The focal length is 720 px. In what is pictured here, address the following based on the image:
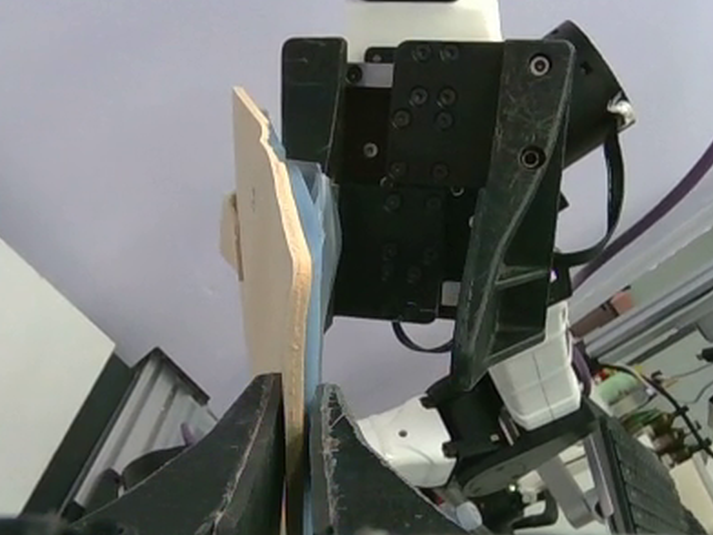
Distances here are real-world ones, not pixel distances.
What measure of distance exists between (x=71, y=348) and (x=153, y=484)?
0.700 m

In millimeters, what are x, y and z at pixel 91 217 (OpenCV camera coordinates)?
(-292, -55, 780)

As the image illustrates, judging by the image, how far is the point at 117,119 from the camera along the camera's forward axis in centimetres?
74.1

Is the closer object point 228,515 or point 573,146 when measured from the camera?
point 228,515

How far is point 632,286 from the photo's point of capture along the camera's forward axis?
854 mm

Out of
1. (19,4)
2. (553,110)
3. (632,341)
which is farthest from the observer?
(632,341)

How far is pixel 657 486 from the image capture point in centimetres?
75.3

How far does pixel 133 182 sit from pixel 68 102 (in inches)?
4.05

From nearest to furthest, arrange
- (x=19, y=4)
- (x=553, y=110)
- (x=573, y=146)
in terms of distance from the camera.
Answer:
1. (x=553, y=110)
2. (x=573, y=146)
3. (x=19, y=4)

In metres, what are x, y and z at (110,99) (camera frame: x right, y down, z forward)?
(-0.253, -0.172, 0.733)

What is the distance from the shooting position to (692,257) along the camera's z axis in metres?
0.822

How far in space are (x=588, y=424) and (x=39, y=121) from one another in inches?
23.89

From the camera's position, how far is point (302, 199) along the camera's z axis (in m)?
0.154

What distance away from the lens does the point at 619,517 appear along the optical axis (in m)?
0.624

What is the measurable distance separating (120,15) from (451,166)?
558 millimetres

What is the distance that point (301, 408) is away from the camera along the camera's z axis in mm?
122

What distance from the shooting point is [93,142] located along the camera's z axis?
75.0 cm

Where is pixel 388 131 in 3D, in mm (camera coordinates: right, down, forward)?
(11, -48, 263)

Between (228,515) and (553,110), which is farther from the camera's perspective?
(553,110)

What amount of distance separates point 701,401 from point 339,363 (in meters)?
0.408

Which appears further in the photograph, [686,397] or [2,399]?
[686,397]

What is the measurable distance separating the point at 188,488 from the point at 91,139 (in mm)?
728

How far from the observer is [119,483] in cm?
65.8
